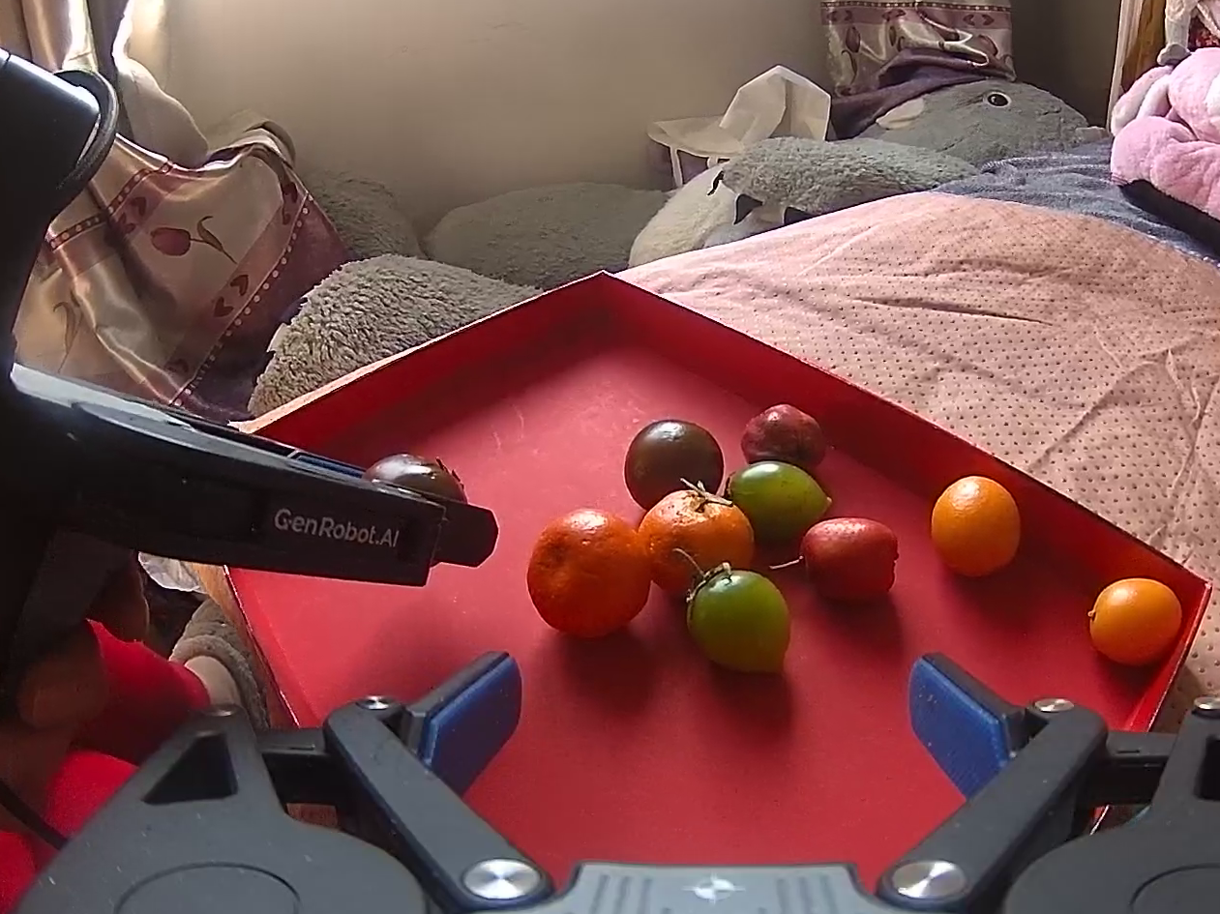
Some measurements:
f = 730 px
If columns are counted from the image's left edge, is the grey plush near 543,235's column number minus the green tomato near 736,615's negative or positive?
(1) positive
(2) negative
(2)
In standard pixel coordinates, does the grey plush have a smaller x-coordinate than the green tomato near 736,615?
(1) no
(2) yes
(2)
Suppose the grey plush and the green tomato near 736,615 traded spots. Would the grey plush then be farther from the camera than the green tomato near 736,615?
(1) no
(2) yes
(1)
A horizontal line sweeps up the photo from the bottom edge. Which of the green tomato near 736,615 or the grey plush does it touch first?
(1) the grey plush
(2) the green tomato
(2)
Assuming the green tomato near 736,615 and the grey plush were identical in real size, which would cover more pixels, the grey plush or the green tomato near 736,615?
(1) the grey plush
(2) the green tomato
(2)
